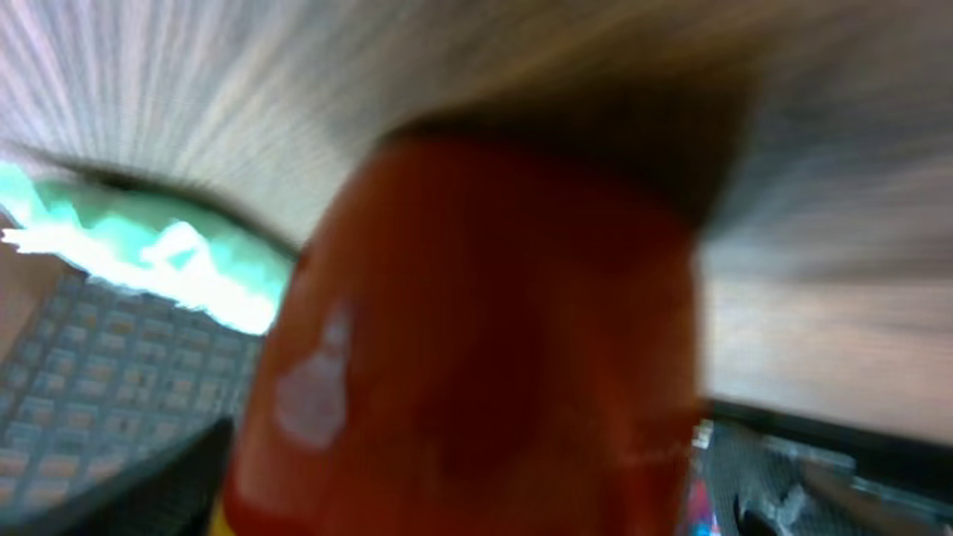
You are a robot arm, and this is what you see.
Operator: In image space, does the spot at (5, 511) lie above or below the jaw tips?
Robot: below
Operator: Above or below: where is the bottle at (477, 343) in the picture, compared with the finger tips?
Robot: above
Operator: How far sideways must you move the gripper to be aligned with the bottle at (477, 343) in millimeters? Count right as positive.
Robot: +1
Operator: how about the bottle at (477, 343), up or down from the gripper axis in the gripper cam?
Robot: up
